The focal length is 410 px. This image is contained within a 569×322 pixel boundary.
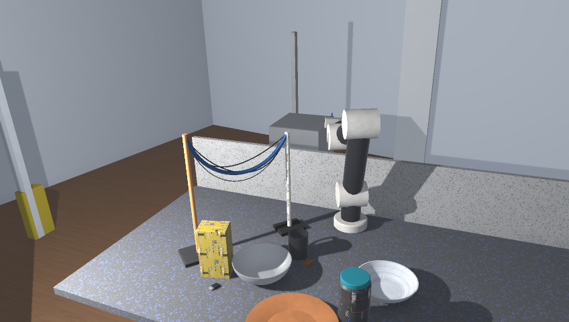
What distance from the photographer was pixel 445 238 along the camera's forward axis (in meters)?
1.49

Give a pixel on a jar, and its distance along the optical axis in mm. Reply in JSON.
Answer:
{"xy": [354, 295], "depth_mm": 1051}

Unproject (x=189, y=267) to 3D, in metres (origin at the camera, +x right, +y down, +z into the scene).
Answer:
(-0.316, 0.354, 1.366)

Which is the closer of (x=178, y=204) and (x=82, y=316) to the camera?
(x=178, y=204)

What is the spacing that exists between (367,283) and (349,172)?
0.47 metres

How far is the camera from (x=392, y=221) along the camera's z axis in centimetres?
160.5

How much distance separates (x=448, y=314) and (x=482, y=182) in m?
0.55

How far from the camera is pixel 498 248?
142.0 centimetres

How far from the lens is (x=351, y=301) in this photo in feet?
3.48

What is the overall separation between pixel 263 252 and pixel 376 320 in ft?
1.42

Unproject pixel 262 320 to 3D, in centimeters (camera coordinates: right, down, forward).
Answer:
(-6.0, 43.7, 112.1)

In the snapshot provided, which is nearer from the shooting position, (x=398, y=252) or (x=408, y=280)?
(x=408, y=280)

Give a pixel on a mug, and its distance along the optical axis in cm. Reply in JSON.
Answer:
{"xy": [298, 245], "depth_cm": 136.3}

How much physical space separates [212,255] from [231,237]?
0.270 ft

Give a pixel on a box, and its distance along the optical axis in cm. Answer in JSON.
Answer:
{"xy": [215, 249], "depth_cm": 126.8}

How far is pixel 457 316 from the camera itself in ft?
3.71

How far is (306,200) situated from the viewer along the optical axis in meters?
1.78

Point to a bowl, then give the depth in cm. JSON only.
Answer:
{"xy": [262, 263], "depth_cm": 136.5}

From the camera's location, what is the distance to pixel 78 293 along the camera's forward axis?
4.128 feet

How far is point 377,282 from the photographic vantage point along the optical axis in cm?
126.3

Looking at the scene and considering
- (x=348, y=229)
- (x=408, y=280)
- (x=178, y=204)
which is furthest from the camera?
(x=178, y=204)
